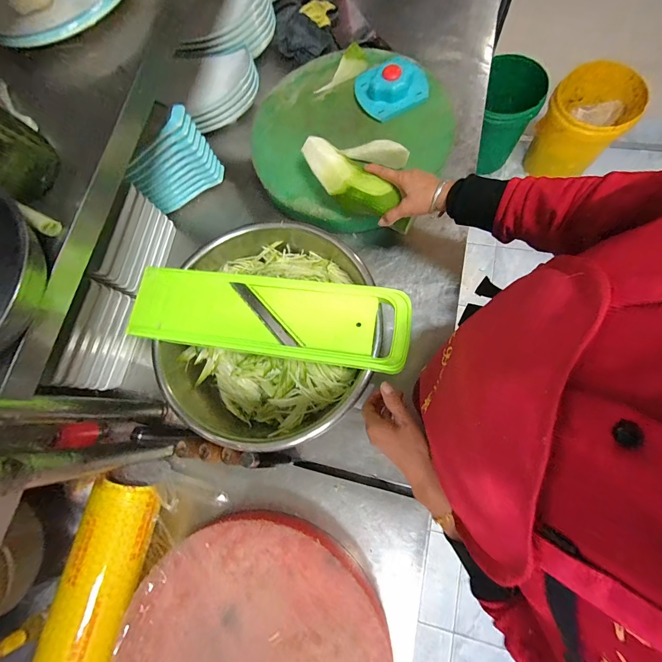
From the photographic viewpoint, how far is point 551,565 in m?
0.17

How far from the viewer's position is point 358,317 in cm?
47.1

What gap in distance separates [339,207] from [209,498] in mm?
564

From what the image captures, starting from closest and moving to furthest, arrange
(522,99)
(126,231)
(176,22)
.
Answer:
(126,231), (176,22), (522,99)

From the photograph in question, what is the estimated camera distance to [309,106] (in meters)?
0.70

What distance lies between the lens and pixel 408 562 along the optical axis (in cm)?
50.4

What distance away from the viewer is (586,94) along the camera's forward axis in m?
1.24

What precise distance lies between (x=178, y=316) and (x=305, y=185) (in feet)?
1.17

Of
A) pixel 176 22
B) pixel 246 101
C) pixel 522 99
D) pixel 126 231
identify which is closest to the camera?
pixel 126 231

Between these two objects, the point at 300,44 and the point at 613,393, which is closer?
the point at 613,393

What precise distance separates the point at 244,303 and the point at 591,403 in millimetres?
437

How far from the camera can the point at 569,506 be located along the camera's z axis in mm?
173

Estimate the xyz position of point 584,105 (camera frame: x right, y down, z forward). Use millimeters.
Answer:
(999, -887, 1277)

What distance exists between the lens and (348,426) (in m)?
0.58

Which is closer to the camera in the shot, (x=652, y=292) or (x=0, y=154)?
(x=652, y=292)

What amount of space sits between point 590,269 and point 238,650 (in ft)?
2.06

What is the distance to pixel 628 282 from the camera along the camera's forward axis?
18.2cm

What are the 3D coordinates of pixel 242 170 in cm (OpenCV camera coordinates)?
(-21.4, -38.6, 78.0)

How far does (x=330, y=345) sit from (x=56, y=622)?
1.767 feet

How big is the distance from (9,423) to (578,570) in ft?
1.75

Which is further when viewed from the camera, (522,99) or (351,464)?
(522,99)

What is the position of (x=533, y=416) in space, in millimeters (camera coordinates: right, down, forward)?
(118, 50, 189)

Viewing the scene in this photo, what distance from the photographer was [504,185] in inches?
17.48
